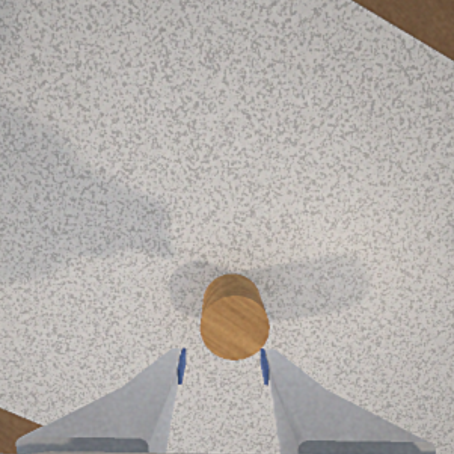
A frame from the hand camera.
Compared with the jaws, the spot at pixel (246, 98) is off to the right.
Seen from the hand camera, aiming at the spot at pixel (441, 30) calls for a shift up.
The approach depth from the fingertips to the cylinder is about 5 centimetres.
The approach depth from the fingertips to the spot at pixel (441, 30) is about 9 centimetres.
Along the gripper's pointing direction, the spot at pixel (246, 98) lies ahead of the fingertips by 8 centimetres.
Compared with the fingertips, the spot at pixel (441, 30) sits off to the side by 11 centimetres right.
